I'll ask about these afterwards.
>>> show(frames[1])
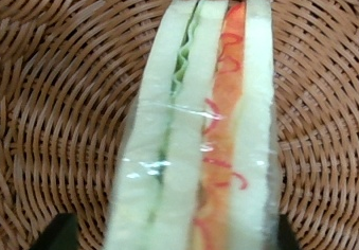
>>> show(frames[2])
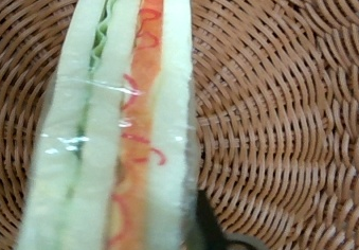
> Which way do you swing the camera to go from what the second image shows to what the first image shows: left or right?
left
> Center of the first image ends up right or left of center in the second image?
left
